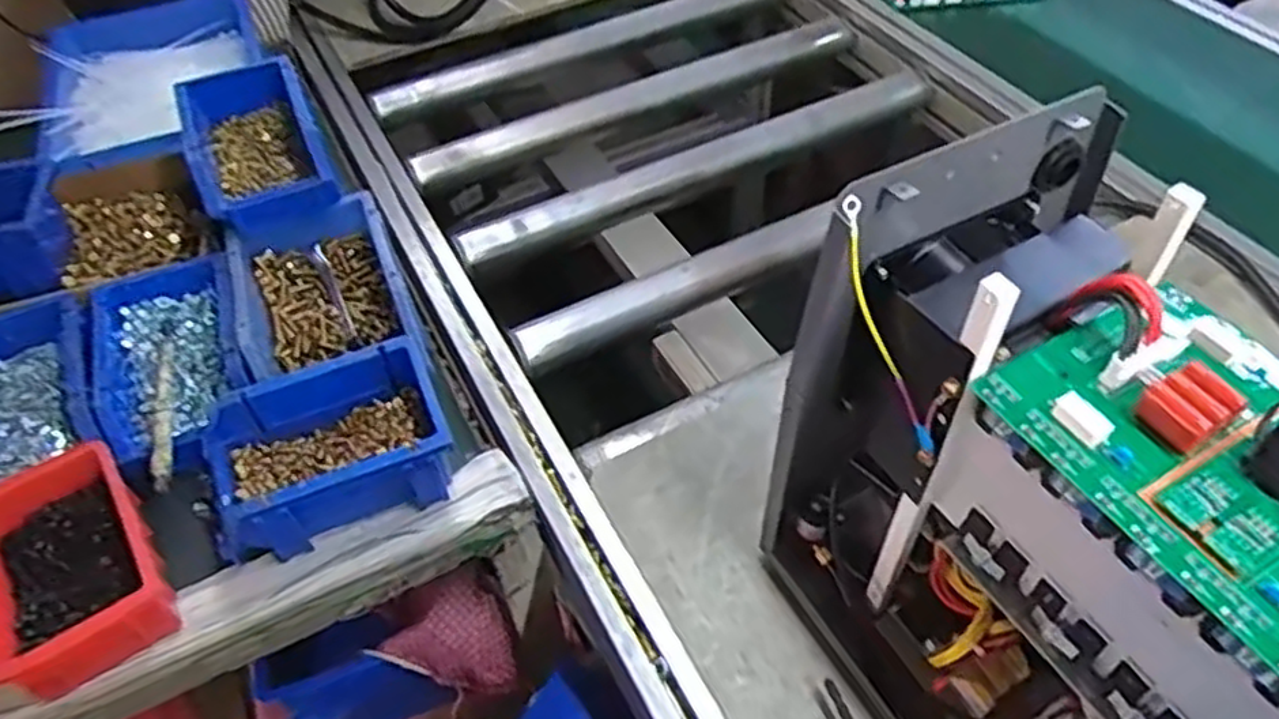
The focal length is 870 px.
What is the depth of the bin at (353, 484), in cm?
60.5
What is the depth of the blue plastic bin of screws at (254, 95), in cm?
74.2
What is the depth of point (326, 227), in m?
0.659
